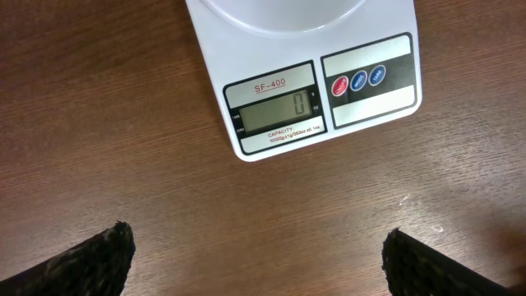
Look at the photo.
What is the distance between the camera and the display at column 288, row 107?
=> About 20.0 centimeters.
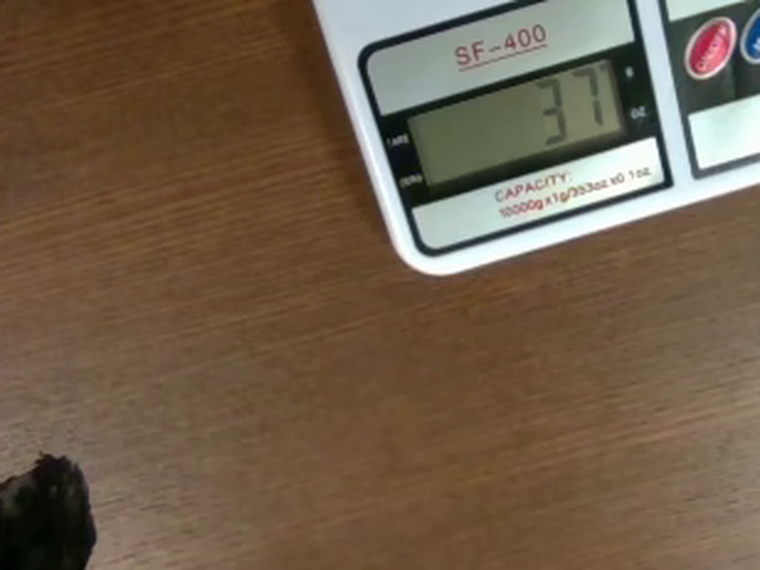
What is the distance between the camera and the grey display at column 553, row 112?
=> About 19.9 centimeters.
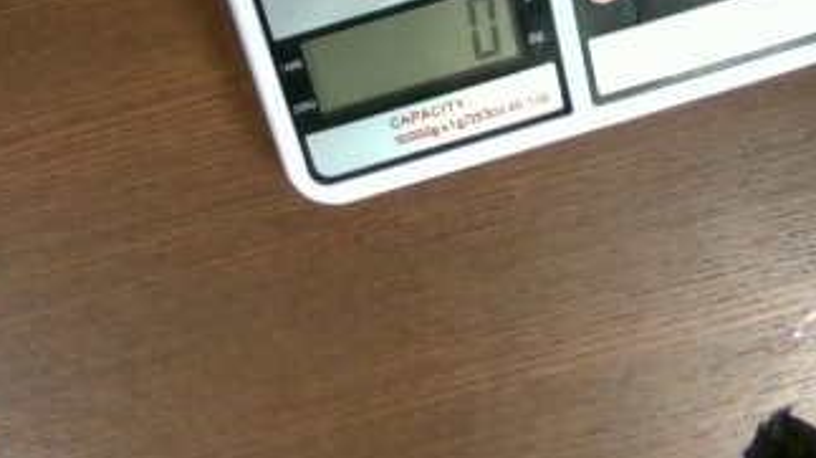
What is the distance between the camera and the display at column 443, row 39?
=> About 20.0 centimeters.
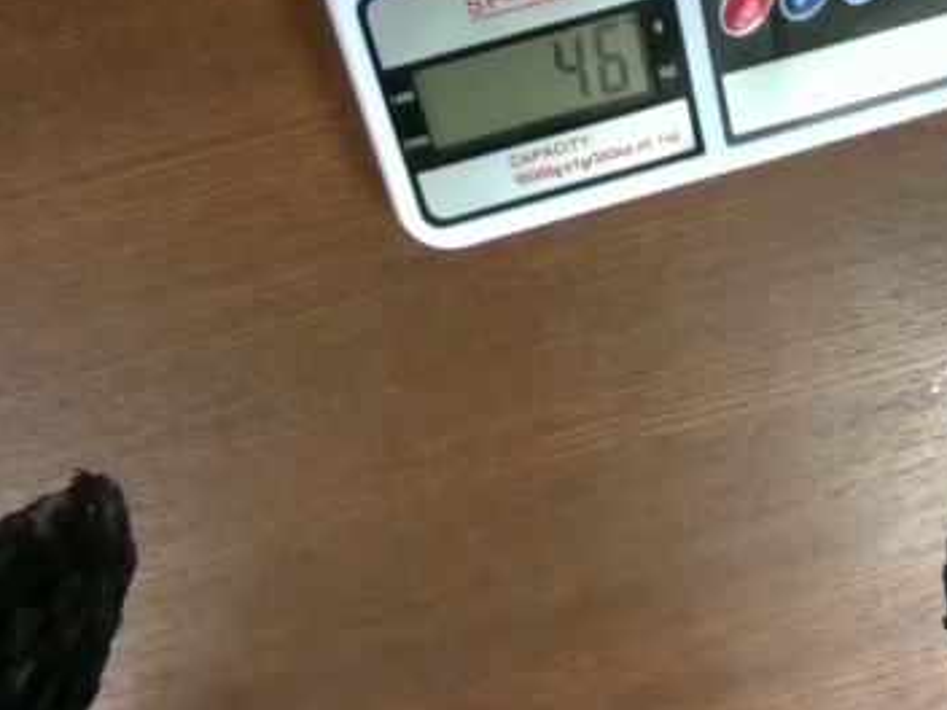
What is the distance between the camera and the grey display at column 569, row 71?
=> About 19.7 centimeters.
